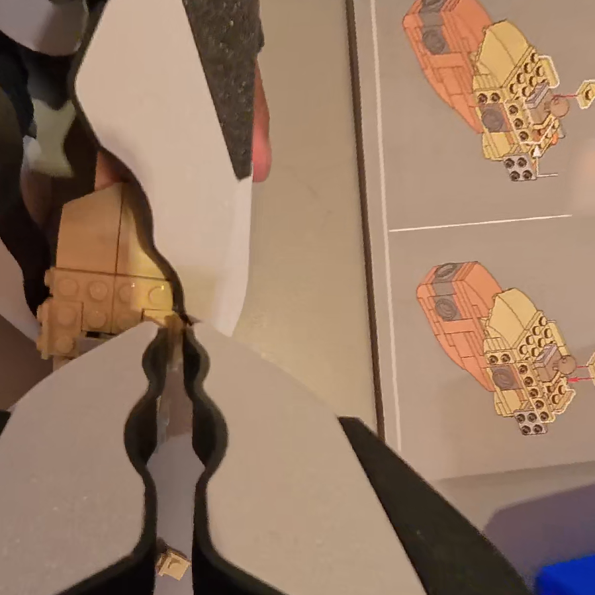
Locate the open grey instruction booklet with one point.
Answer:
(535, 214)

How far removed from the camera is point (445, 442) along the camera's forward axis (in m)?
0.214

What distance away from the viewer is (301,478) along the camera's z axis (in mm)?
82

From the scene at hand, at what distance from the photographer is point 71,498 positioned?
7.0 cm

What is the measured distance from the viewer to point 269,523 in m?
0.073

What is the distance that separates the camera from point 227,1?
104 mm

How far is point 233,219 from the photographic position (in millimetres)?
126
